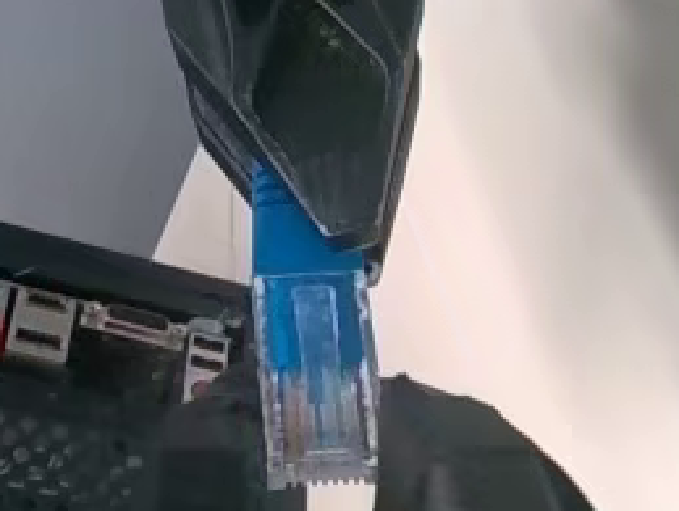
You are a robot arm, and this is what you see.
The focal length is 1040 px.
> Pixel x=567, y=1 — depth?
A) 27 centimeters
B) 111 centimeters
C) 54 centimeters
A)
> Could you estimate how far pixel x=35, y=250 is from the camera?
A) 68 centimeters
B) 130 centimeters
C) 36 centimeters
C)
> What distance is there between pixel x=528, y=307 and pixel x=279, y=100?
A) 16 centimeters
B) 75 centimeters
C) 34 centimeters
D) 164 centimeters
A)
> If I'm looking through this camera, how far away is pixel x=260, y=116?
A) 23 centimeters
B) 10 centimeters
B)
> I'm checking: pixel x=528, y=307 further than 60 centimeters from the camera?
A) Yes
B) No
B)
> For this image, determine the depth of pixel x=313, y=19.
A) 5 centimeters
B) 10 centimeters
B)
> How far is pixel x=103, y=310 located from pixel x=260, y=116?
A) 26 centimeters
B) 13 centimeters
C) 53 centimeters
A)
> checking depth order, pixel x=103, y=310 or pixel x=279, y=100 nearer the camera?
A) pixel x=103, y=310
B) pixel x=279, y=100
B)
